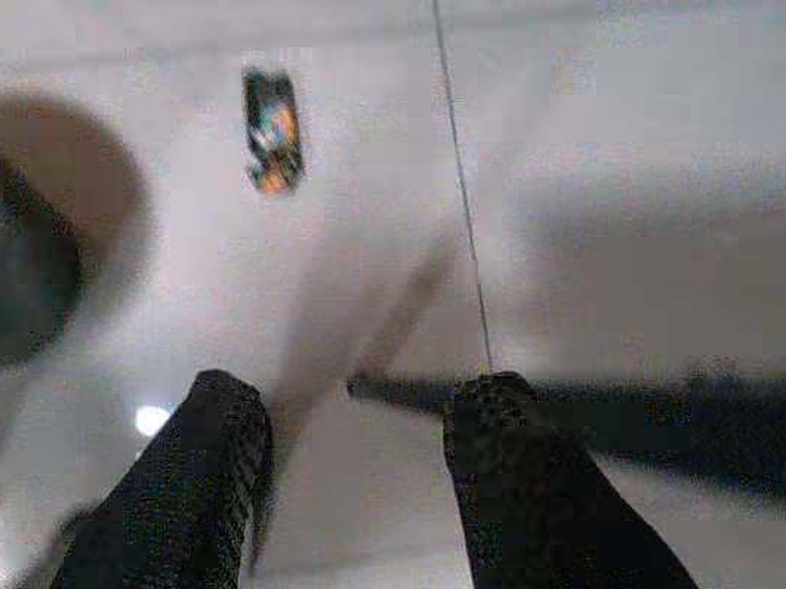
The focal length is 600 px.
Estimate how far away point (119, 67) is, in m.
0.62
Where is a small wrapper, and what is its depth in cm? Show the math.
Pixel: (274, 130)
Edge pixels: (269, 71), (277, 194)
Span in pixels = √((277 - 269)² + (194 - 71)²) = 123 px
Actual span ≈ 12.6 cm
Depth = focal length · actual span / span in pixels = 600 · 12.6 / 123 = 61.5 cm
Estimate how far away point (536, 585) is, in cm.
6.6
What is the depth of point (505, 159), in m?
0.64
